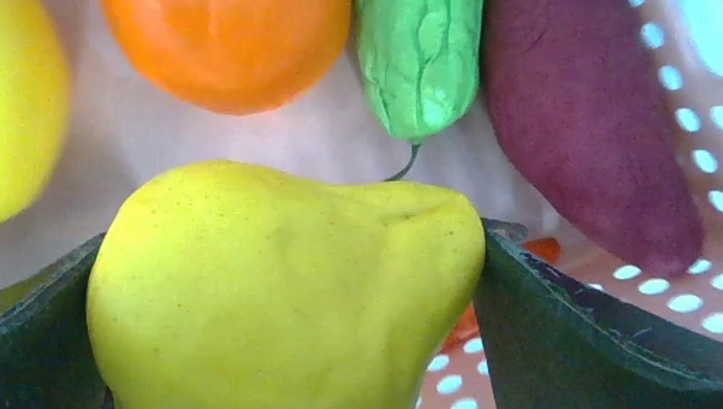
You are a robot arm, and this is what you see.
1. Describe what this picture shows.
A dark gripper is around a yellow item above a light-coloured container with holes in its side, which also holds orange, green, purple and yellow items that look like fruit and vegetables.
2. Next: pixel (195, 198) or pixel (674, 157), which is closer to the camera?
pixel (195, 198)
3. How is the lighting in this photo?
The scene is brightly lit, with the top right corner looking washed out.
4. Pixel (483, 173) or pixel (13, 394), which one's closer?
pixel (13, 394)
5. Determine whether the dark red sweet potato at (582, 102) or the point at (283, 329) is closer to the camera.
the point at (283, 329)
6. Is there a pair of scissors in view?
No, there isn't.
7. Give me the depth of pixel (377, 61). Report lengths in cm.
18.5 cm
